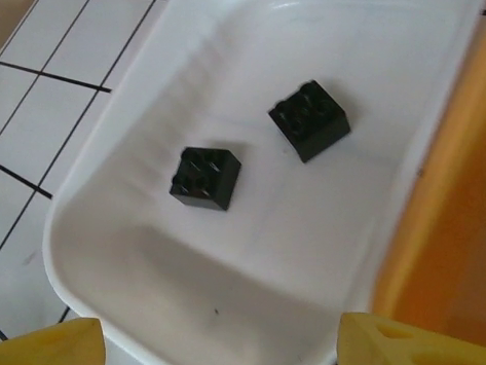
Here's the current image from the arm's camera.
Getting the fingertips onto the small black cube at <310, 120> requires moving 0.051 metres right, 0.008 metres up and 0.140 metres forward.
